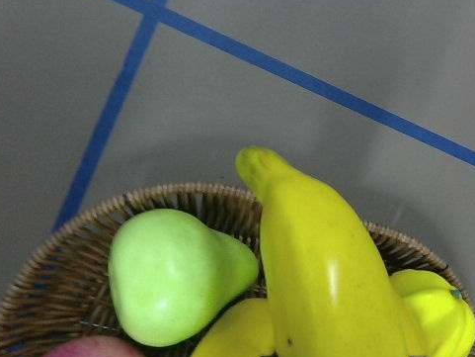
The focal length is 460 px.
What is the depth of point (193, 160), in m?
0.308
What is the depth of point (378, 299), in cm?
13.4
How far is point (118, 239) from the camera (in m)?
0.243
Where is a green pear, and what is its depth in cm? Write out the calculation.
Position in the image: (176, 277)
Opposite edges: (127, 221), (212, 319)
Apparent size = √((212 - 127)² + (319 - 221)²) = 130 px
True size ≈ 7.0 cm
Depth = focal length × true size / apparent size = 460 × 7.0 / 130 = 24.8 cm
